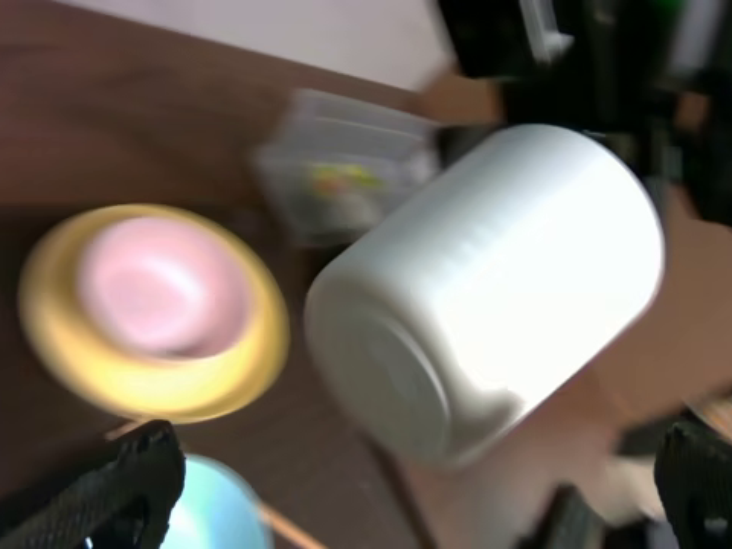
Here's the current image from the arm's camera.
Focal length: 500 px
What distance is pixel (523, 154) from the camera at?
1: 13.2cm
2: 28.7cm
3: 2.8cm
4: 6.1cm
1
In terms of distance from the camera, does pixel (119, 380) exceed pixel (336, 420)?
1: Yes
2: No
2
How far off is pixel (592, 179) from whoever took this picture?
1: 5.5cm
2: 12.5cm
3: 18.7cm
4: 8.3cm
2
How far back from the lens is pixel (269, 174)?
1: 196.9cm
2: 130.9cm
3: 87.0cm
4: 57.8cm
4
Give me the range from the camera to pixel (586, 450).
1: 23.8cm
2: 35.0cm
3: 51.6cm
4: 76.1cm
4
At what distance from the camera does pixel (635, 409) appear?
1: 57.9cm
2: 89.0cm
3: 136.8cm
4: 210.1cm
2
